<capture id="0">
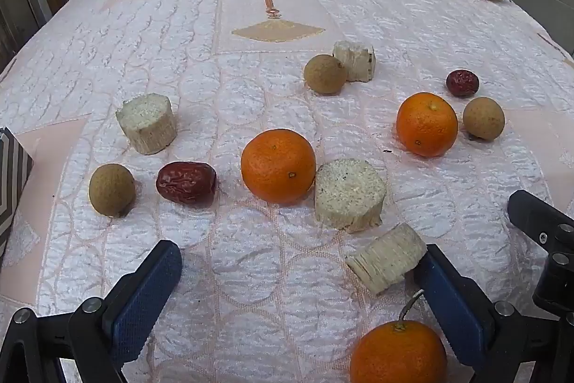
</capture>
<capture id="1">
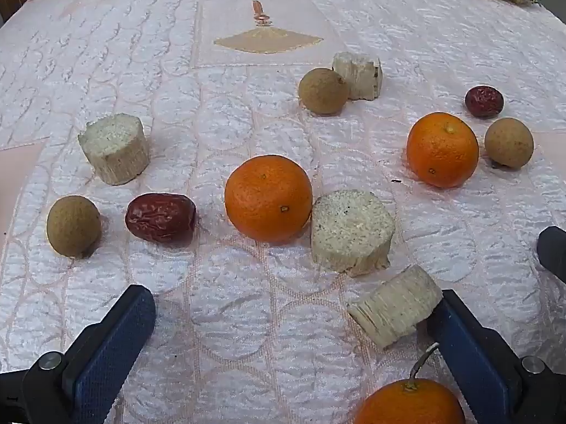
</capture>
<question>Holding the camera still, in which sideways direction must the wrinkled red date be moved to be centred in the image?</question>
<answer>Right</answer>
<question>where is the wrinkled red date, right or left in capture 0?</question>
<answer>Left</answer>
